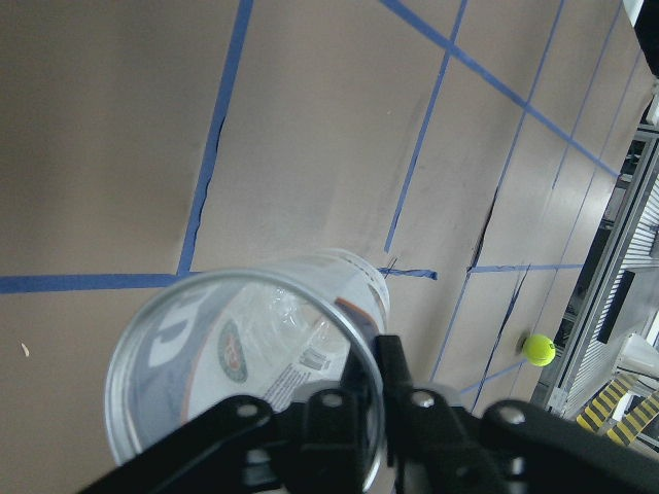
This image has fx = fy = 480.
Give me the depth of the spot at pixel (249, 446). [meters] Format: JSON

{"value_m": 0.103}

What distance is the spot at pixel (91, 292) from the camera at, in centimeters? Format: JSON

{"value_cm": 29.1}

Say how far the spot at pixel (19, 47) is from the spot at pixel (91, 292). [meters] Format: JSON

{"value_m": 0.139}

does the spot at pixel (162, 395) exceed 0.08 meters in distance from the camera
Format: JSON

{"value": true}

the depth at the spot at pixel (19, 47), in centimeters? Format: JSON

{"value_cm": 22.3}

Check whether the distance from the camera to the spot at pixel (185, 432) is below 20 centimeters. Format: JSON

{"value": true}

